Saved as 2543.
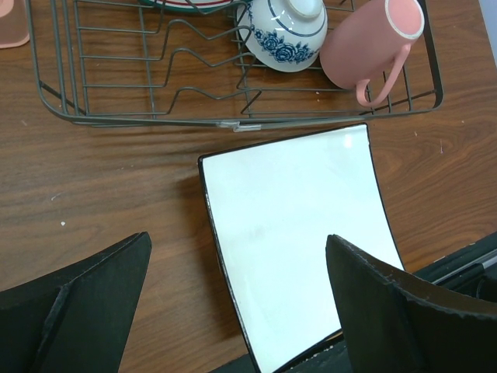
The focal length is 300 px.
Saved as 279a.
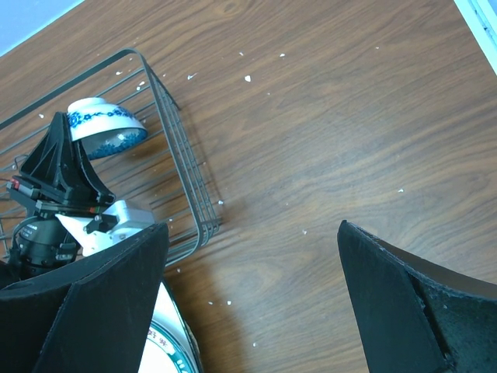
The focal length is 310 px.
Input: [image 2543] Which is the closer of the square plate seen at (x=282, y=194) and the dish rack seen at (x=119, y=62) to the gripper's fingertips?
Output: The square plate.
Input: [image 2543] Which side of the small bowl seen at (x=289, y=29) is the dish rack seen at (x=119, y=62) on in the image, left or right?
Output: Left.
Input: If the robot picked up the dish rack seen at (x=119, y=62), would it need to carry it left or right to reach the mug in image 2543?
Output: Right.
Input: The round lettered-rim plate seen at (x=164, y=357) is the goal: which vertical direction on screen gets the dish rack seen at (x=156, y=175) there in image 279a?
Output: Down.
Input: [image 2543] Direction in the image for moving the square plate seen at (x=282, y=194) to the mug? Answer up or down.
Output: Up.
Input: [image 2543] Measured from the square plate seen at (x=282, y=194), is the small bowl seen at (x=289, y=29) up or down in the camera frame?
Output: Up.
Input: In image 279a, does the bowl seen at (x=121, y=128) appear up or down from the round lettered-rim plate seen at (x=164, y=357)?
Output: Up.
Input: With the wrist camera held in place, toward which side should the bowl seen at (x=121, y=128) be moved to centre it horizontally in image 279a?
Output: Right.
